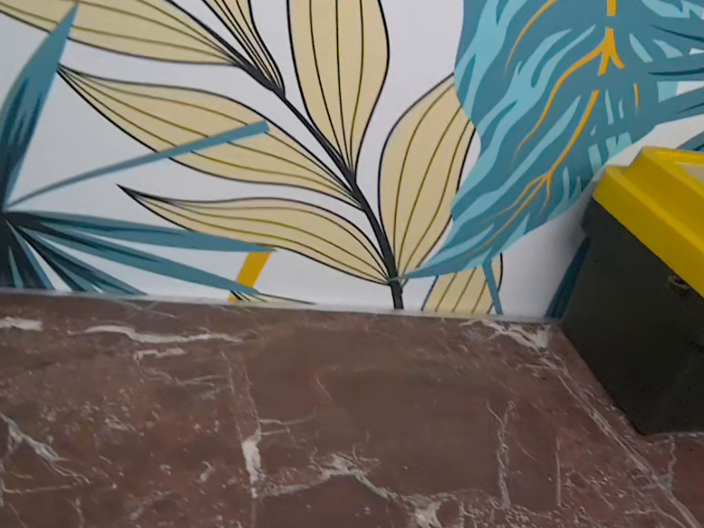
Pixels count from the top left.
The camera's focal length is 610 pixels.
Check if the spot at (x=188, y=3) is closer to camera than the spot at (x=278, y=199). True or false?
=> True.
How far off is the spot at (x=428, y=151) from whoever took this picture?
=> Around 53.6 cm.
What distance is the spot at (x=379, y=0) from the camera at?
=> I'd estimate 46.9 cm.
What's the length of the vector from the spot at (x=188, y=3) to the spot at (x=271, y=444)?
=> It's about 30.1 cm.
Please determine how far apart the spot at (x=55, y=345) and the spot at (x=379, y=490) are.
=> Roughly 25.8 cm in a straight line.
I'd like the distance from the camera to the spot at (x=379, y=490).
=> It's roughly 40.0 cm from the lens.
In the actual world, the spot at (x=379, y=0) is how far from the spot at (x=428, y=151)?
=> The distance is about 12.6 cm.
